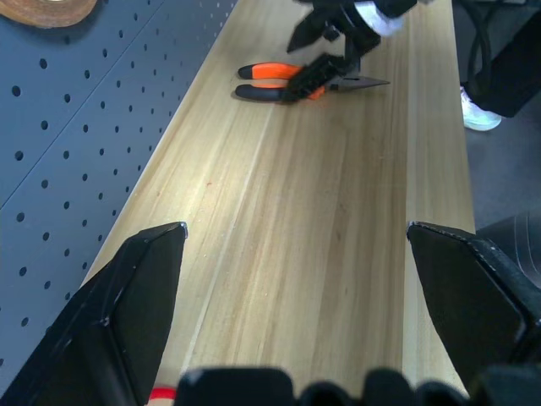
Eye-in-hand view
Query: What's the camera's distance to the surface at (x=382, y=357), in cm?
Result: 21.8
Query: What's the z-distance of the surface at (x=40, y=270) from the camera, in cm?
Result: 21.4
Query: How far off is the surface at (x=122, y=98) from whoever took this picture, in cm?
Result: 25.9
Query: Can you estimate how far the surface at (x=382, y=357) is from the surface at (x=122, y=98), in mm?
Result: 267
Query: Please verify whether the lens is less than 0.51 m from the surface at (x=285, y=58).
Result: yes
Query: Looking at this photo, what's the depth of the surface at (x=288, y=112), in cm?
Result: 34.3
